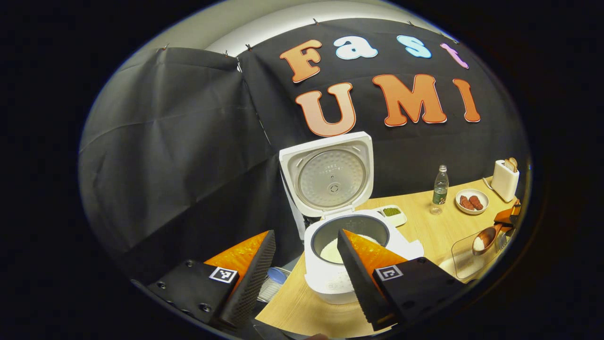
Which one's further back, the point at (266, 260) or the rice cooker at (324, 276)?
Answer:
The rice cooker at (324, 276)
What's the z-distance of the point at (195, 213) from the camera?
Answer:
About 46.2 cm
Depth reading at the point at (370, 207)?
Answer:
About 67.0 cm
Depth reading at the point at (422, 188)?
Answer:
About 62.0 cm
